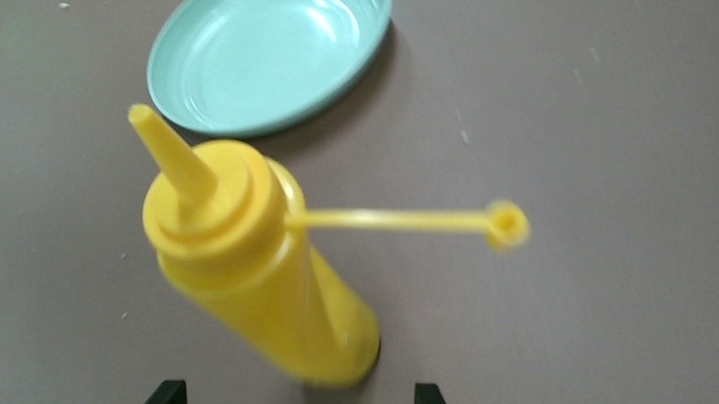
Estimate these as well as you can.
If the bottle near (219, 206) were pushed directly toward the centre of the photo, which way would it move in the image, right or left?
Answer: right
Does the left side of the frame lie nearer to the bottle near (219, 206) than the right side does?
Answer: yes
